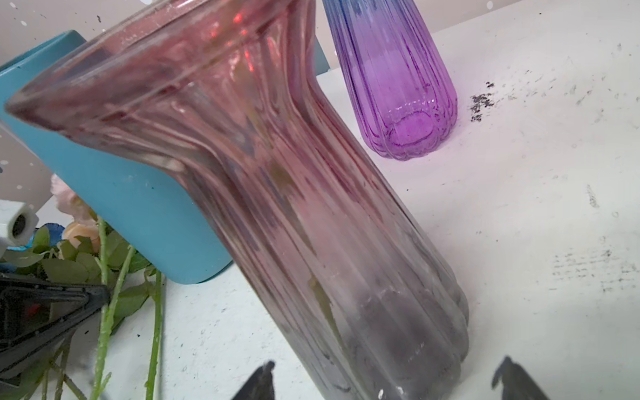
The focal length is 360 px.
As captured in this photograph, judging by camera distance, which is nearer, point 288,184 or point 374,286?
point 288,184

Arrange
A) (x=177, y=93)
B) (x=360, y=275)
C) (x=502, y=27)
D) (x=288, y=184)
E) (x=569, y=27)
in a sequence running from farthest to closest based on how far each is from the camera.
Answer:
(x=502, y=27), (x=569, y=27), (x=360, y=275), (x=288, y=184), (x=177, y=93)

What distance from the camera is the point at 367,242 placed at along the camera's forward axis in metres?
0.151

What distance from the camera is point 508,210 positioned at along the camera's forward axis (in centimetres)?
26.0

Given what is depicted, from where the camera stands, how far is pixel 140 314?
412 mm

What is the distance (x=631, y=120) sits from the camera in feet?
0.823

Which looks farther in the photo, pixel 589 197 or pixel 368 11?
pixel 368 11

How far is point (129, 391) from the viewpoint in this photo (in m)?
0.346

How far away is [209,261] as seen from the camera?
14.68 inches

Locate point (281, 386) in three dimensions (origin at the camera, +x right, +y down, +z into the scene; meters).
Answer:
(-0.023, 0.120, 0.270)

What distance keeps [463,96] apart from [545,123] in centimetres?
10.8

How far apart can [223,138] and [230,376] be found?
0.237 meters

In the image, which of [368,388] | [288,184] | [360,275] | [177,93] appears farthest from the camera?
[368,388]

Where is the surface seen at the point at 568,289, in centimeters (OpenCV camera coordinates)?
(15.4, 5.2, 20.4)

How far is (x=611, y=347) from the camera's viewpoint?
0.174 metres

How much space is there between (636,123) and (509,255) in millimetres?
153

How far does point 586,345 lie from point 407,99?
218mm

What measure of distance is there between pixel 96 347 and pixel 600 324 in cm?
43.6

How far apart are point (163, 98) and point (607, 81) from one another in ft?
1.204

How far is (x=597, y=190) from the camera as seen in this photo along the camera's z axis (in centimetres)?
23.1

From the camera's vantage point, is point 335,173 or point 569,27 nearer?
point 335,173

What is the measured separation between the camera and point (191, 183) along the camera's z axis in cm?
13.0

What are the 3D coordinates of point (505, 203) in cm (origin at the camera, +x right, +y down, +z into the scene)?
(14.7, 0.3, 26.6)
